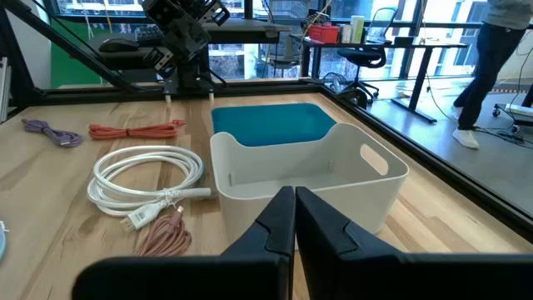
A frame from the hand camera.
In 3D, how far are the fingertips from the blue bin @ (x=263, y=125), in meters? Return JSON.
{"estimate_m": 0.376}

